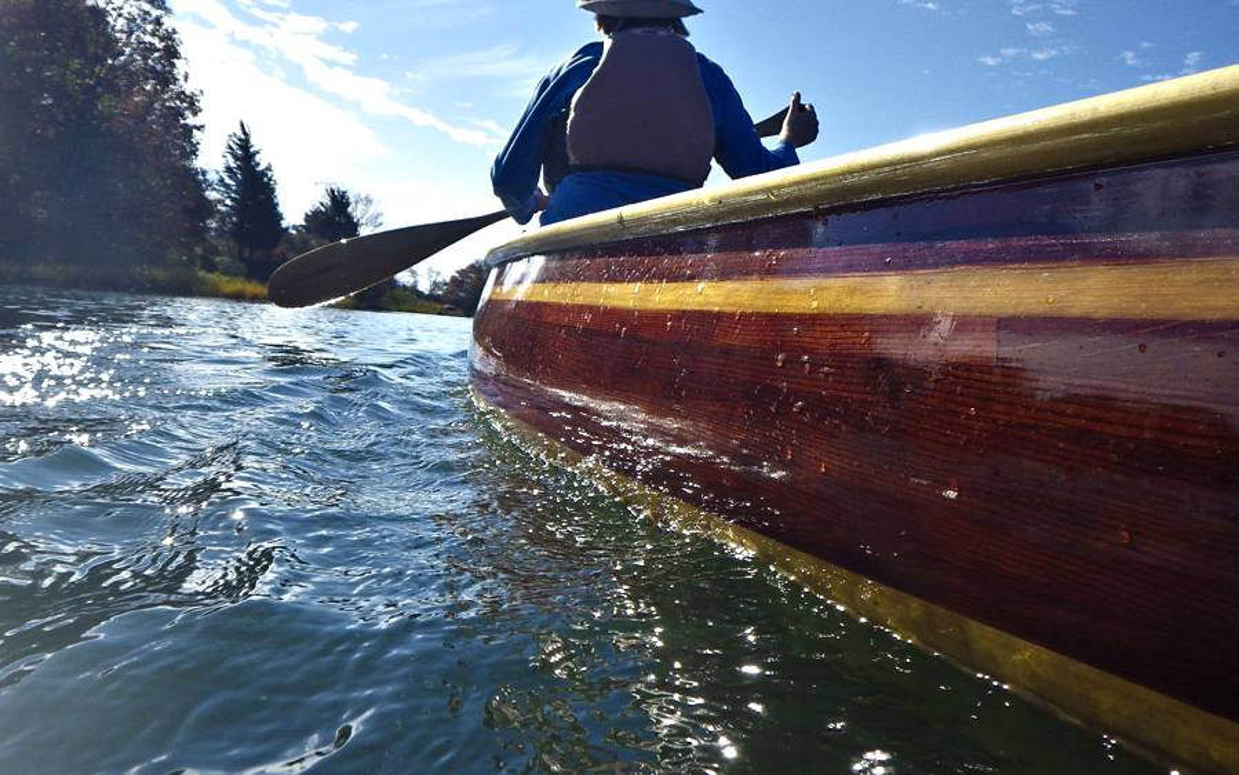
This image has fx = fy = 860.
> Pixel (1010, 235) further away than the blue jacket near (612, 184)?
no
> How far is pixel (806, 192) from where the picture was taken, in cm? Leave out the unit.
101.0
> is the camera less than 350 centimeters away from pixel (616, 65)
yes
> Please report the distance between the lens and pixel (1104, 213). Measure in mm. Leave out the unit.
800
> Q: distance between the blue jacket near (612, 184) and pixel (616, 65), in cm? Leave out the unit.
21.8
